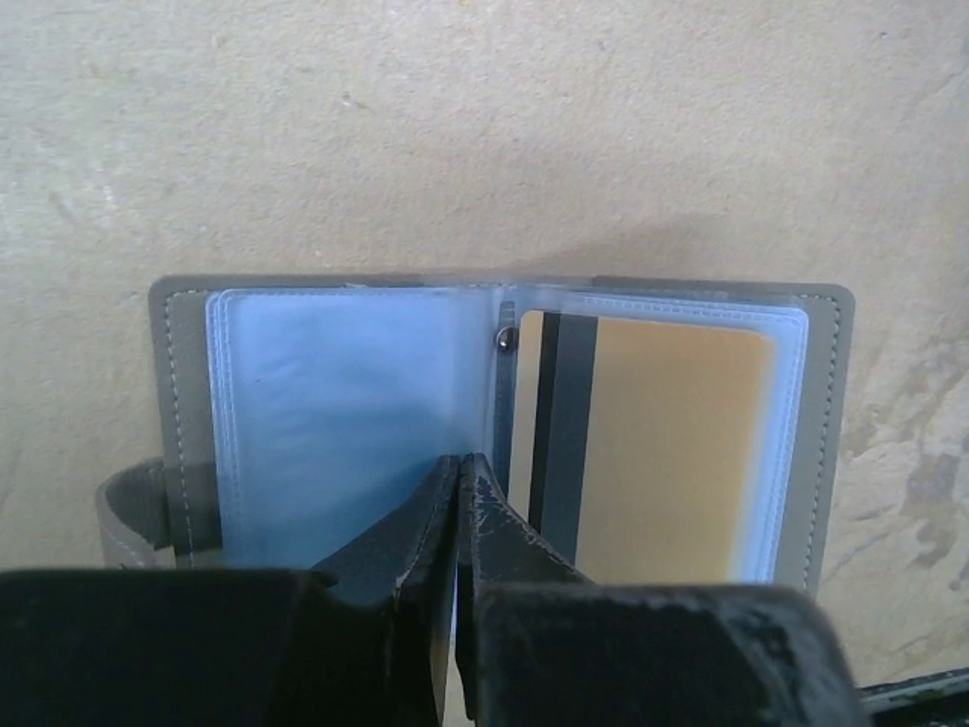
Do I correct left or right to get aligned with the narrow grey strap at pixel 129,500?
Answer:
left
